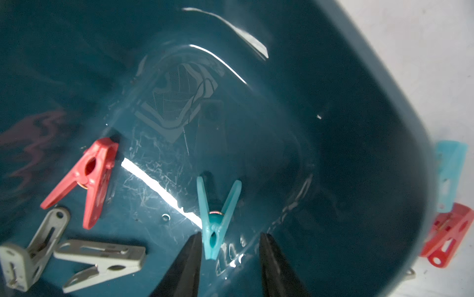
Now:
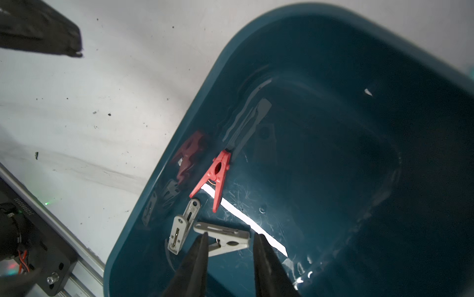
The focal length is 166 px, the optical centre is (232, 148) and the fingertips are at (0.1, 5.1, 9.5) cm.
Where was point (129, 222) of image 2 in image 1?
out of view
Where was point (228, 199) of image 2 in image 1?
[115, 206]
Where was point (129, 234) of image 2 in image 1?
out of view
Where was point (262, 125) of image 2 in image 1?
[166, 107]
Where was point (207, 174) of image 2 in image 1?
[75, 173]
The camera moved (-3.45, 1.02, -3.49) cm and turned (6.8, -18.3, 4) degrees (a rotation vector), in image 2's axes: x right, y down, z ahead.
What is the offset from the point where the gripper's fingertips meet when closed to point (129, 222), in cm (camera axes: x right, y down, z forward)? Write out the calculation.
Same point in image 1: out of view, so can't triangulate
Depth by eye ~ 12.0 cm
Right of the camera ~ -7.4 cm
Down from the camera ~ 5.0 cm
Offset = (right, down, depth) - fingertips = (-7.4, 5.0, 12.0) - (0.1, 5.1, 9.5) = (-7.5, -0.1, 2.5) cm
Between the fingers? no
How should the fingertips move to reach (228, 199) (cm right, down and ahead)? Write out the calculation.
Same point in image 1: (115, 206)
Lens distortion: small
Without the rotation = (115, 206) rotated by (-6.8, 18.3, -4) degrees = (182, 224)
Parallax in x = 182 - 228 = -46 px
Pixels from centre = 182 - 232 = -50 px
Depth = (focal length * move right - pixels from centre * move ahead) / parallax = (166 * (-3.45) - (-50) * (-3.49)) / (-46) = (-572.7 - 174.5) / (-46) = -747.2 / (-46) = 16.2 cm
Right of the camera ~ -0.5 cm
Down from the camera ~ 4.6 cm
Offset = (right, down, depth) - fingertips = (-0.5, 4.6, 16.2) - (0.1, 5.1, 9.5) = (-0.6, -0.5, 6.7) cm
Between the fingers? no
